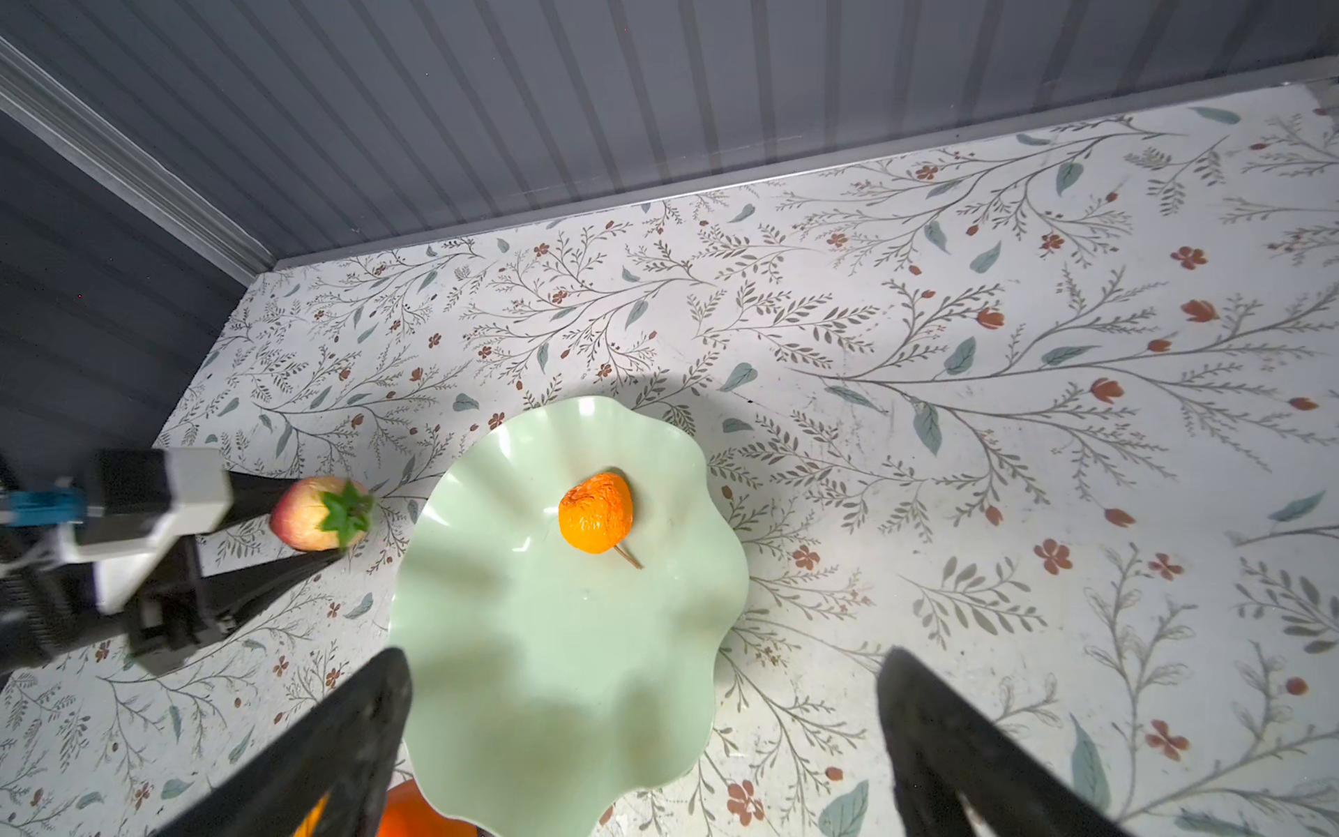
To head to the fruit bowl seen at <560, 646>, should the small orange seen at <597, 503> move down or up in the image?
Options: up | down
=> down
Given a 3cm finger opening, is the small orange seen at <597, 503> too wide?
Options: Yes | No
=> Yes
